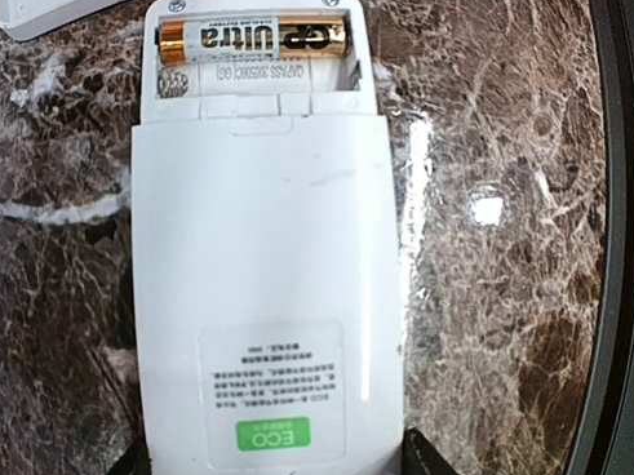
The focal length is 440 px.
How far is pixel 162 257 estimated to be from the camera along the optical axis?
0.273ft

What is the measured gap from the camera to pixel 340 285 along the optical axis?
0.286ft

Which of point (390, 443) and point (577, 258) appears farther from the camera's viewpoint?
point (577, 258)

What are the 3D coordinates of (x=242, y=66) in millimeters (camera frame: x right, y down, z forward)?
(-17, -40, 96)

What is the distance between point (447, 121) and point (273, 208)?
5.7cm

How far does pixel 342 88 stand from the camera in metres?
0.101

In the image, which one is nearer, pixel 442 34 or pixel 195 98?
pixel 195 98

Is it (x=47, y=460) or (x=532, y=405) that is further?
(x=532, y=405)

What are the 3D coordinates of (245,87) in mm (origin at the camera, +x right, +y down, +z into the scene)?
(-16, -35, 97)

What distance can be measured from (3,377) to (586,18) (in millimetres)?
216

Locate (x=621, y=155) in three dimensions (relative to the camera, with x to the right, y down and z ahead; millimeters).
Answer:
(102, -26, 122)

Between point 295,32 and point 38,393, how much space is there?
0.109 m

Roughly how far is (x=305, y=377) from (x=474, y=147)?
0.074 m

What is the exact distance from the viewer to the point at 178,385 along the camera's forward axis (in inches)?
3.21

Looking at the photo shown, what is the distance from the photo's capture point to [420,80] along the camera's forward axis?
113 mm

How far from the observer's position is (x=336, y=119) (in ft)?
0.298

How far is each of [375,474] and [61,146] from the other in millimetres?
108

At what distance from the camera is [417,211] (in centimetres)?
10.9

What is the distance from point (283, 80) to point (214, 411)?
74 millimetres

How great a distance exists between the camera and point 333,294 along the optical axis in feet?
0.285

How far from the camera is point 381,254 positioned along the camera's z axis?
89mm
